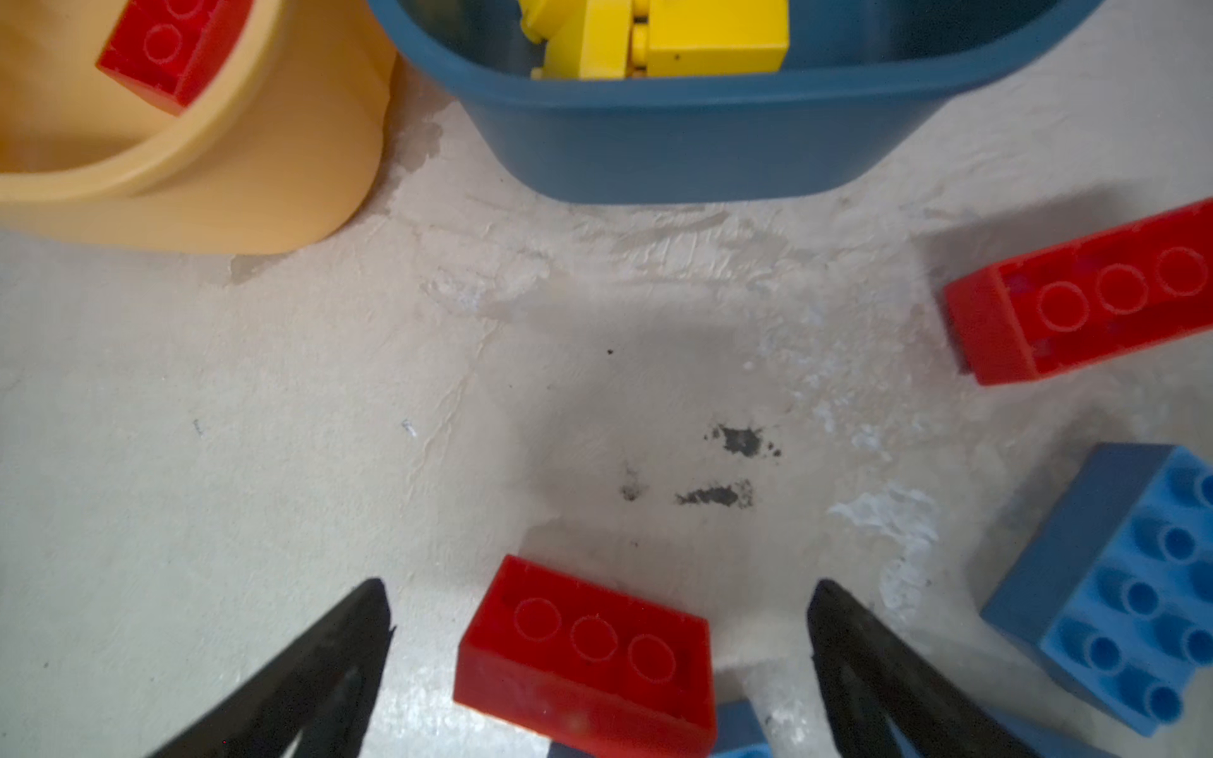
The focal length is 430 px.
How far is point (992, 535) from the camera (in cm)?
13.0
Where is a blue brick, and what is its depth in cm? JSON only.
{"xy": [1101, 604], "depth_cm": 10.8}
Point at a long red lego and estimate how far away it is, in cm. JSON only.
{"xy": [587, 664], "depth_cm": 10.9}
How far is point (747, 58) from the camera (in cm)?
11.9
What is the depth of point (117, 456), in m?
0.153
